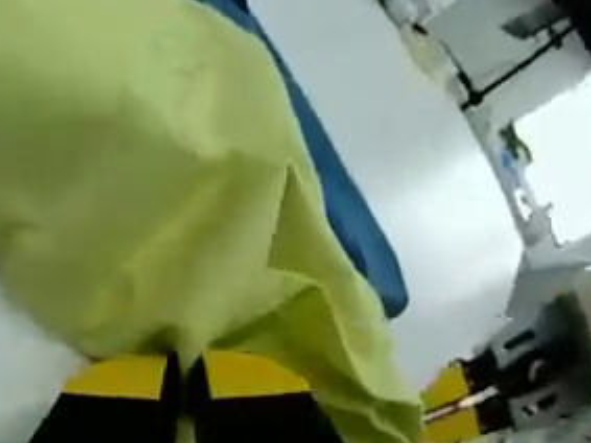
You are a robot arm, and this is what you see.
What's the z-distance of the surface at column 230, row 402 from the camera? 8.6 cm
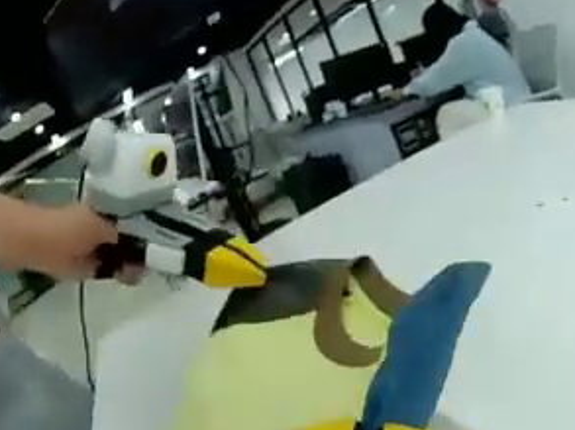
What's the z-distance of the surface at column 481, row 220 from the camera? 48.0 cm
